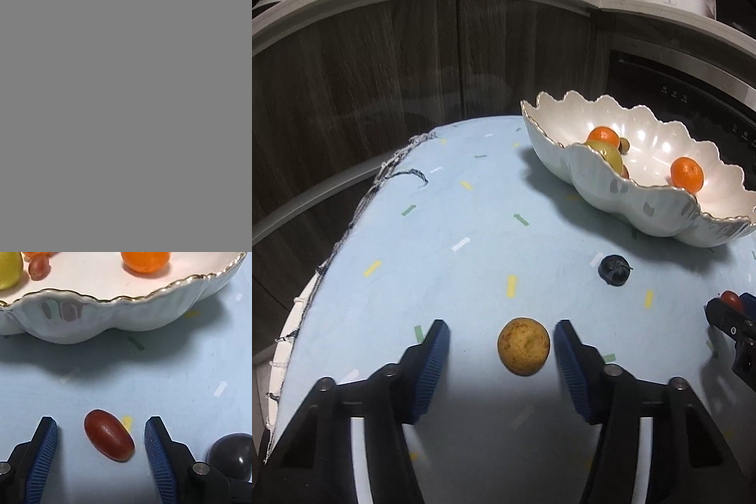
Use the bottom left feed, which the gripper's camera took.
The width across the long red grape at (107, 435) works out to 18 millimetres.
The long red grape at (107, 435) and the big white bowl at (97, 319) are 56 millimetres apart.
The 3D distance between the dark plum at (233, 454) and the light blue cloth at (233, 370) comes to 71 millimetres.
